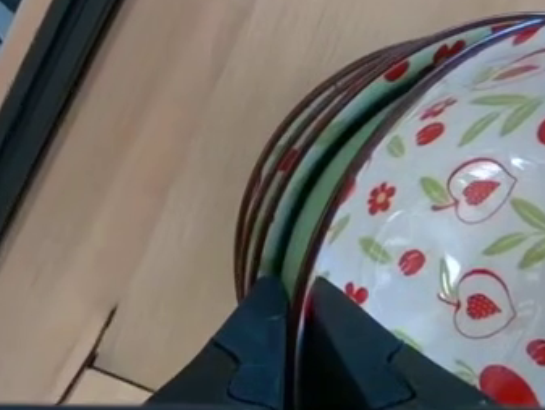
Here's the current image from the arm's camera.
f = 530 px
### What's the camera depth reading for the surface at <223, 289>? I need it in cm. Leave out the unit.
20.2

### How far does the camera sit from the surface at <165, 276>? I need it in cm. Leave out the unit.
20.0

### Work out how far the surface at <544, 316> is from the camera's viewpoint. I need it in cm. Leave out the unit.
14.7

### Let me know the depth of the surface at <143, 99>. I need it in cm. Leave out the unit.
19.8

